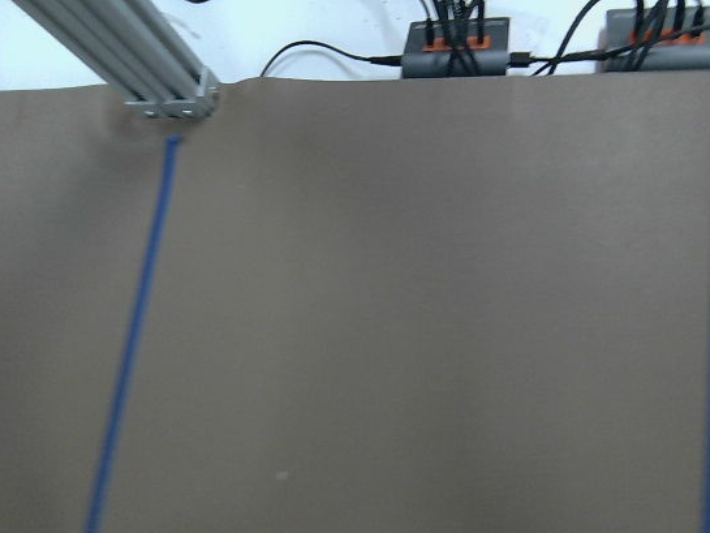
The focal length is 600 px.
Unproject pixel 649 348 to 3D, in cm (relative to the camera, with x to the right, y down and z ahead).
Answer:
(17.4, 4.9, 35.1)

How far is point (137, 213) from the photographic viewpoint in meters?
0.41

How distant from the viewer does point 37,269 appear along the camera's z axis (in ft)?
1.33

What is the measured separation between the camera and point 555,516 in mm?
336

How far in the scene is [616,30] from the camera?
430 millimetres

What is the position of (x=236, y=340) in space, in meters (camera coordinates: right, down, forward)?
(-0.074, 0.047, 0.379)

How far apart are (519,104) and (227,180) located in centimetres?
20.0

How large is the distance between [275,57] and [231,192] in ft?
0.54

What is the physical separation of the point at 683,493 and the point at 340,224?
0.25m

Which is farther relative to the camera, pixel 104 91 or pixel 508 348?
pixel 104 91

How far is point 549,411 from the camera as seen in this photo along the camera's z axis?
350 millimetres

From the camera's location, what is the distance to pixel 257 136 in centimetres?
41.0

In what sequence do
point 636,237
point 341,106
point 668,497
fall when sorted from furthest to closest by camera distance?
point 341,106 → point 636,237 → point 668,497

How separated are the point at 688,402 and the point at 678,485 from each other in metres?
0.05

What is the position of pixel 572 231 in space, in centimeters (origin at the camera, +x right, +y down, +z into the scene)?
(13.6, -2.2, 37.2)

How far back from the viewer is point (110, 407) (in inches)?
14.89

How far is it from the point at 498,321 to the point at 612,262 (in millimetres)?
79

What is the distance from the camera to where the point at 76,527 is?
14.32 inches

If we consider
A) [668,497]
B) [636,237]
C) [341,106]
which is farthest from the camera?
[341,106]

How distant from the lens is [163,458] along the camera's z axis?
1.206ft

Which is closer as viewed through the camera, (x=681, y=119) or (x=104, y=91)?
(x=681, y=119)

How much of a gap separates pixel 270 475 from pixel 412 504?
0.281 feet

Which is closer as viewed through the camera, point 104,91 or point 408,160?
point 408,160
